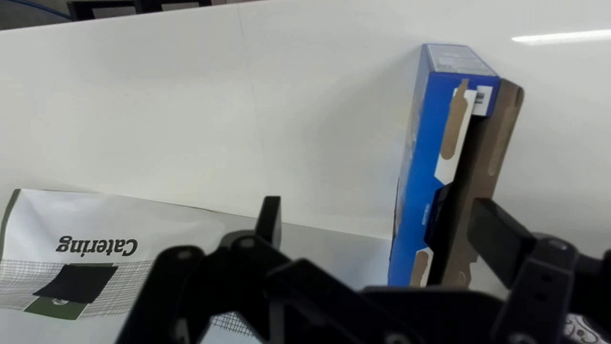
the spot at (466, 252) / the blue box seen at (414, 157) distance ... 7.3 cm
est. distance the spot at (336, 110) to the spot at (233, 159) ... 14.1 cm
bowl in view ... no
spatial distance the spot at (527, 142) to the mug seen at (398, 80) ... mug not visible
